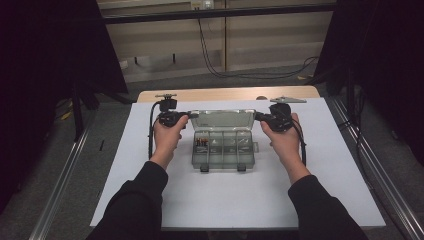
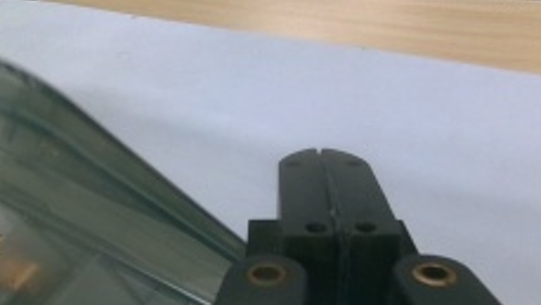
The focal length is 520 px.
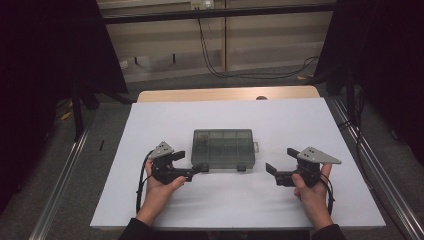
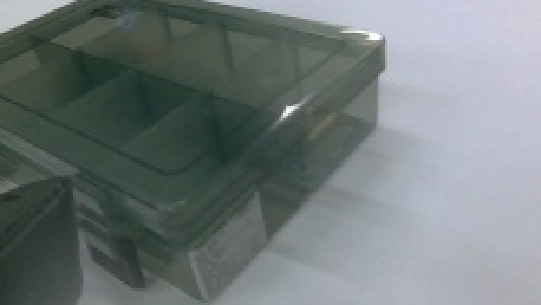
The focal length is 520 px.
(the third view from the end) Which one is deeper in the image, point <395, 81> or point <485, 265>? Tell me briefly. It's point <395, 81>.
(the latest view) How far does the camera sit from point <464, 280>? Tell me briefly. Its depth is about 17.3 cm.
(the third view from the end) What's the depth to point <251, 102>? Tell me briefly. The depth is 30.3 cm.
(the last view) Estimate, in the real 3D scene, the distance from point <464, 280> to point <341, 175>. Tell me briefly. roughly 7.0 cm
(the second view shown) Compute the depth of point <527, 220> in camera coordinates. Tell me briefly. Roughly 20.8 cm.
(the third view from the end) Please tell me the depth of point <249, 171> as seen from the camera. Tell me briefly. I'd say 26.4 cm.
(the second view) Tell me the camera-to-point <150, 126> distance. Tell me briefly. Looks like 30.9 cm.
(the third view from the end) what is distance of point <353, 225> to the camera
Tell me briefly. Close to 8.0 cm.
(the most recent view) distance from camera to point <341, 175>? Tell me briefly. The depth is 22.3 cm.
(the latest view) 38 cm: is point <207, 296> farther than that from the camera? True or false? False
